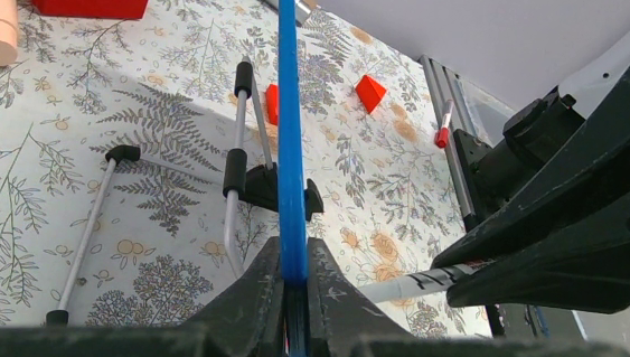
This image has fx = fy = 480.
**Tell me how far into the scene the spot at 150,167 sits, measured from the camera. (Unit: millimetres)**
Around 357 millimetres

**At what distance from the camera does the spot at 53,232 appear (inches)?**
Around 11.1 inches

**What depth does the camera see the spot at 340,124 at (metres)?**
Around 0.545 metres

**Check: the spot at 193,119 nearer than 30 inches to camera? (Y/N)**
Y

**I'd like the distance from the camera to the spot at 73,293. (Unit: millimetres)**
Around 265 millimetres

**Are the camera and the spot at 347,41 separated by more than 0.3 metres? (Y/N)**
Y

